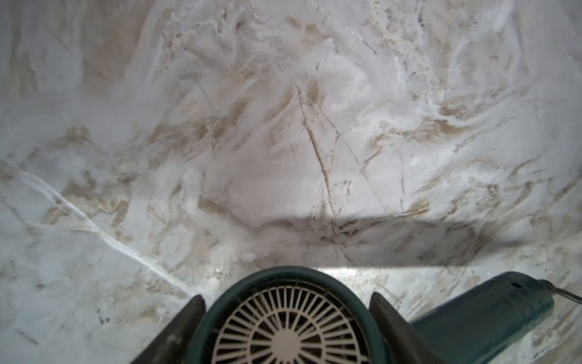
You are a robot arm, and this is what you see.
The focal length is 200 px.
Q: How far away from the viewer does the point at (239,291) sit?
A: 79 millimeters
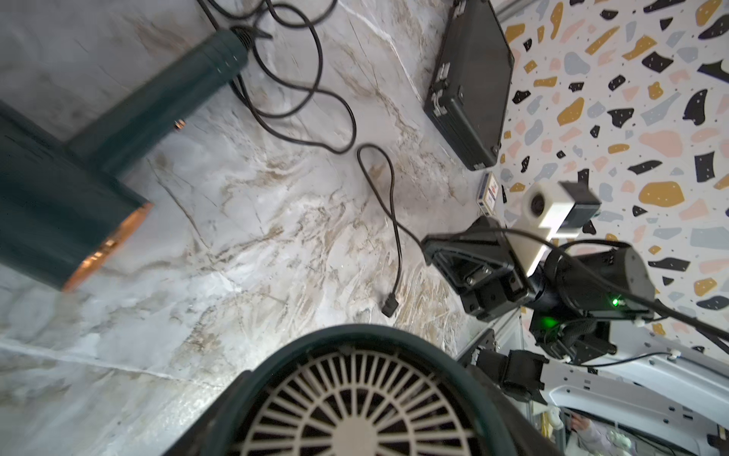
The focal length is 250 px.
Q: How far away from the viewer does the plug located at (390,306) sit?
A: 419 millimeters
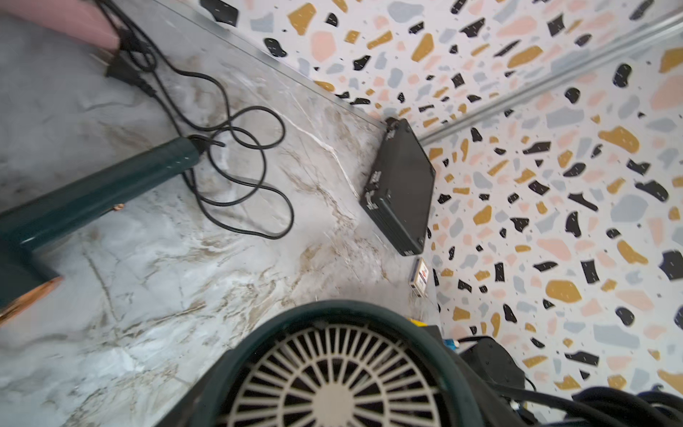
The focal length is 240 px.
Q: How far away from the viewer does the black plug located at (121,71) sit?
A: 271 millimeters
